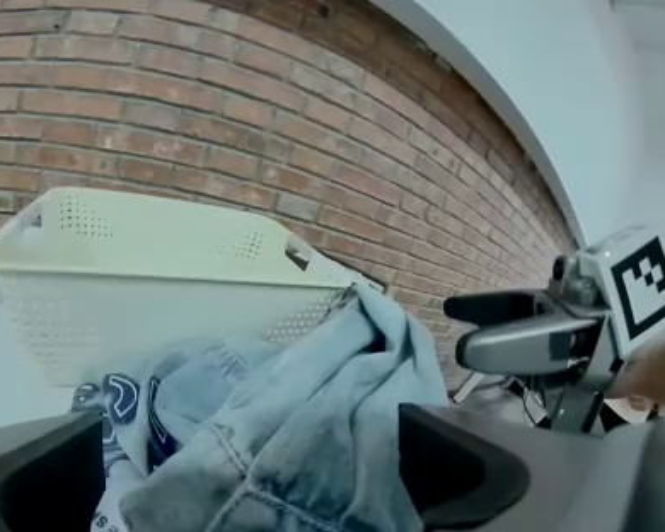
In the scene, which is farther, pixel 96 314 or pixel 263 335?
pixel 263 335

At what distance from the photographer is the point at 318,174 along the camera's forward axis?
618 millimetres

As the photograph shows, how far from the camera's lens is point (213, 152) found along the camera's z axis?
48.5 centimetres

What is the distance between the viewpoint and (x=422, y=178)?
0.772m

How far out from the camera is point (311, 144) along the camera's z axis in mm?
580

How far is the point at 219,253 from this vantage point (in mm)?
419

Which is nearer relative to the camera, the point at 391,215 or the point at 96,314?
the point at 96,314

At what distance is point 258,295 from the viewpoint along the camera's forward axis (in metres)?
0.214

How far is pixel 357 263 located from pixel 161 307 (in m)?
0.661

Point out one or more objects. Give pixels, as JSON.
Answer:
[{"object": "denim jacket", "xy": [307, 442]}]

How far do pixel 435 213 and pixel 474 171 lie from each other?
0.219 meters

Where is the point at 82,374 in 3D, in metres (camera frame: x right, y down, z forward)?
(-0.214, 0.094, 0.143)

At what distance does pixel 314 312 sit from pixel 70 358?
23.7 centimetres

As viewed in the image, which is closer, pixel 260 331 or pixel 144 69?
pixel 260 331

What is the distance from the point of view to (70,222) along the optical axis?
242 mm

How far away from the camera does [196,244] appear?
15.37 inches

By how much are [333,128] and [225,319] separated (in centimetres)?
54.3

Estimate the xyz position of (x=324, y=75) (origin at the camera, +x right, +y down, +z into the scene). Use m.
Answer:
(0.005, -0.427, 0.528)
